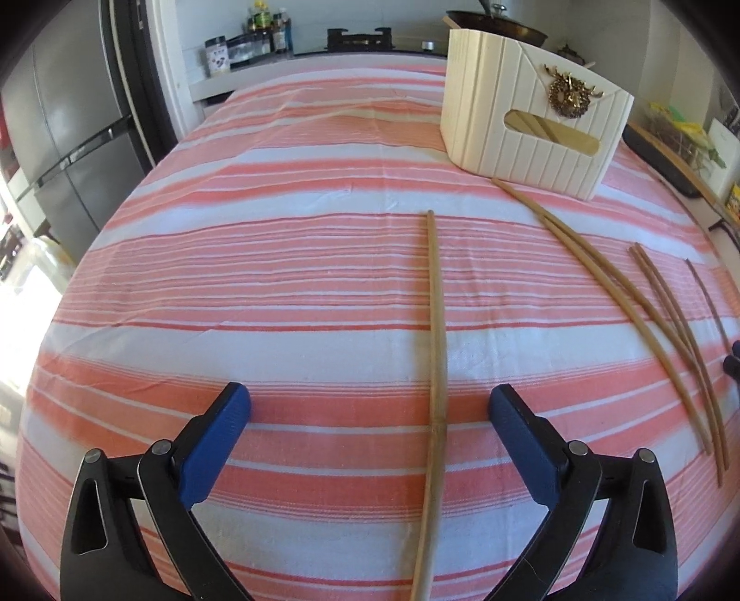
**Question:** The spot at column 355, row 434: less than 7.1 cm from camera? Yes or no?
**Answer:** No.

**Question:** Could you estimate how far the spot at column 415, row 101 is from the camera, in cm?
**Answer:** Roughly 32.8 cm from the viewpoint.

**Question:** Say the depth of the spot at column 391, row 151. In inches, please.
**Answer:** About 8.9 in from the camera.

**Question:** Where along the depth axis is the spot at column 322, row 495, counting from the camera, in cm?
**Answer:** The camera is 8.8 cm from the spot at column 322, row 495.

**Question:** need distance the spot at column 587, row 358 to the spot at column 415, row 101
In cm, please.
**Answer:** Just about 38.7 cm.

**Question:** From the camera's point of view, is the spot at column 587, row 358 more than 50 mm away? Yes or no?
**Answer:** Yes.

